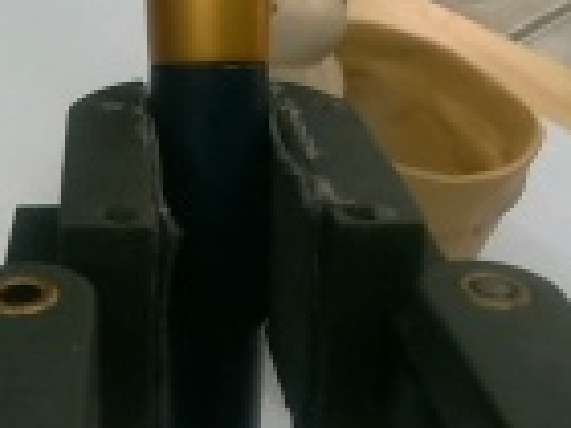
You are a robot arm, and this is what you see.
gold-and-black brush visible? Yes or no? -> Yes
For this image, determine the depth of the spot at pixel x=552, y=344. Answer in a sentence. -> The camera is 69 mm from the spot at pixel x=552, y=344.
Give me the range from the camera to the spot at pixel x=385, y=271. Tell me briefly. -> About 77 mm.
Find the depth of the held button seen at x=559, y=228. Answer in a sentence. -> There isn't a held button in this view.
